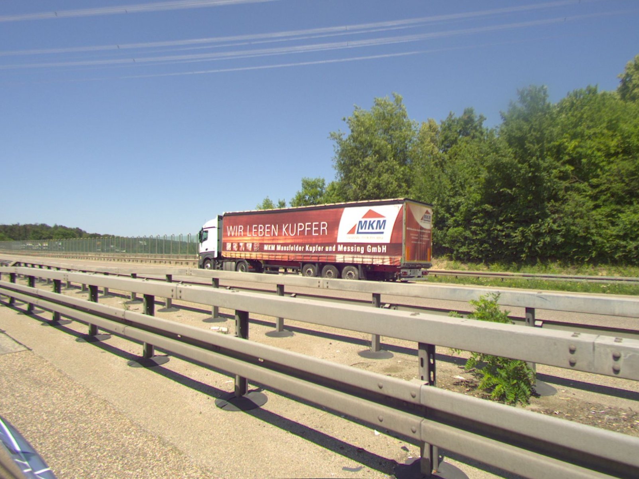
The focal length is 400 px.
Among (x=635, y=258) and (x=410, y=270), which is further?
(x=635, y=258)

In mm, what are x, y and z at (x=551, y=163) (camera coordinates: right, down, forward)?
(13432, -4304, 22811)

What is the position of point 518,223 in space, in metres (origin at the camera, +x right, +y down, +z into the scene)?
(12.42, -0.95, 24.68)

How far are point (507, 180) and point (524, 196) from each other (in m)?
2.04

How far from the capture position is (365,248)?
59.9 feet

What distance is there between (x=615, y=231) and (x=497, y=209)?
20.6 feet

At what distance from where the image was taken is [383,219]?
17689 millimetres

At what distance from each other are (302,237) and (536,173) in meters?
15.0

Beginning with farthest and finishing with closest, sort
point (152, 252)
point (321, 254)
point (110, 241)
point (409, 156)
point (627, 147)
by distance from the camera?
point (110, 241), point (152, 252), point (409, 156), point (627, 147), point (321, 254)

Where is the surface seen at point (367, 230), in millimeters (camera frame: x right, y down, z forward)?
(2215, -384, 18235)

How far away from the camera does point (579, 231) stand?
74.4 feet

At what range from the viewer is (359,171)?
3064 centimetres

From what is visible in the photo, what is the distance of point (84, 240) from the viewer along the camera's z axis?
71.5 meters

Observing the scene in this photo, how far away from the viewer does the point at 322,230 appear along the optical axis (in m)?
20.1

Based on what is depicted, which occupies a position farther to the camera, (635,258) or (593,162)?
(593,162)

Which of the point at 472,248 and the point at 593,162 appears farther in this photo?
the point at 593,162

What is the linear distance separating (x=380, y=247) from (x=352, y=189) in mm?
13361

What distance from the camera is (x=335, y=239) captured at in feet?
64.1

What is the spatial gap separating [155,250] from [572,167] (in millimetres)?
46825

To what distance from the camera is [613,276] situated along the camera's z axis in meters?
18.6

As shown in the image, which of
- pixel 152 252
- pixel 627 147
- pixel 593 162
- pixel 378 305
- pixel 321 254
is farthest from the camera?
pixel 152 252

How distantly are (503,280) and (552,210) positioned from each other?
5.47 m

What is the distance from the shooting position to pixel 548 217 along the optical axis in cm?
2376
